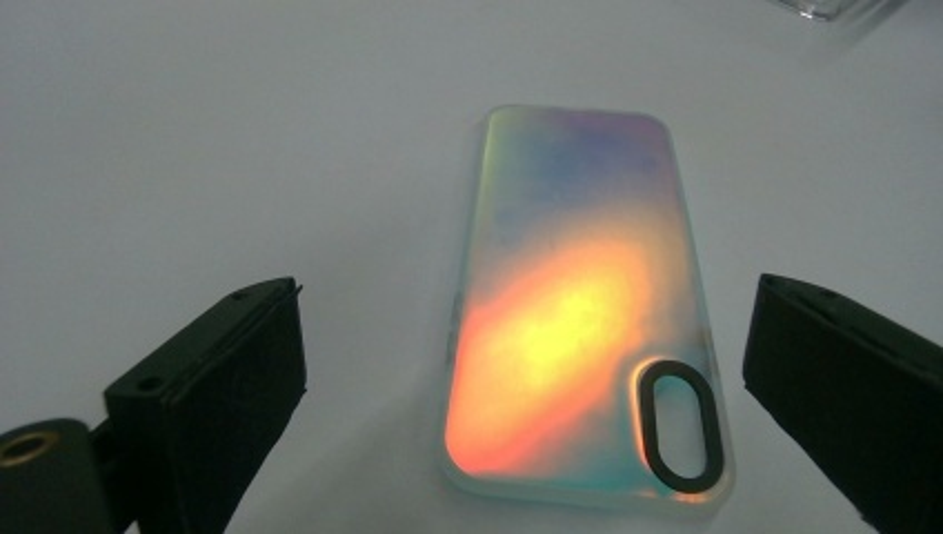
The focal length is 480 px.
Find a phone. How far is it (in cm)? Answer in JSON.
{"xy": [581, 350], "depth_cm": 14.2}
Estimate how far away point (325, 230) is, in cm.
16.8
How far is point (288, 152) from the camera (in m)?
0.191
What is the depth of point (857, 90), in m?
0.225
